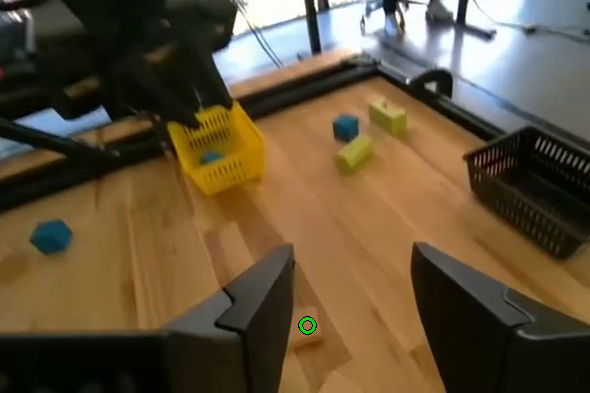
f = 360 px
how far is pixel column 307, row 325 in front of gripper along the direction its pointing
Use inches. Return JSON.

{"estimate_in": 6.8}

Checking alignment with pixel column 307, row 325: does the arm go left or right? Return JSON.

{"estimate": "left"}

